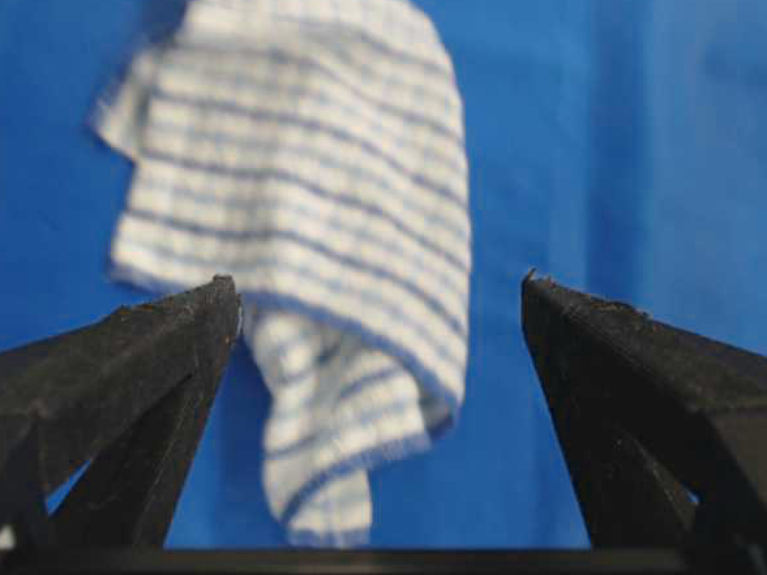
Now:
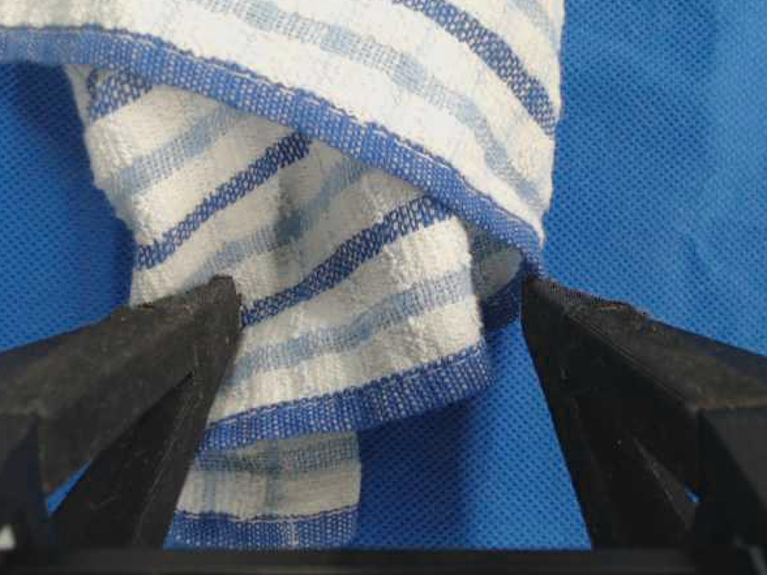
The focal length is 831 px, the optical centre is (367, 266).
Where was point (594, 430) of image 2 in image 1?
on the gripper
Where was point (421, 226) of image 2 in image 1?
[394, 413]
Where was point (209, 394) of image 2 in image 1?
on the gripper
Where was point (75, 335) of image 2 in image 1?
on the gripper
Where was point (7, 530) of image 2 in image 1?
on the gripper
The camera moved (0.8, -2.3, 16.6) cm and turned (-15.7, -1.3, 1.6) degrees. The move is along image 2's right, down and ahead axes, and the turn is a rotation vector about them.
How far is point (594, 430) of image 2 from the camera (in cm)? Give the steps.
Match in image 1: it moves with the camera, so can't triangulate
Depth by eye: about 13.4 cm
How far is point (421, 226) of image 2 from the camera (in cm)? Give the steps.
Match in image 1: (394, 413)
Lens distortion: small
Corrected for the turn = (394, 413) rotated by (15.7, 1.3, -1.6) degrees = (414, 183)
Disparity in y = 183 - 226 = -43 px
Pixels from centre = 183 - 266 = -83 px
Depth = (focal length * move down - pixels from centre * move ahead) / disparity = (831 * (-2.3) - (-83) * 16.6) / (-43) = (-1911.3 - (-1377.8)) / (-43) = -533.5 / (-43) = 12.4 cm
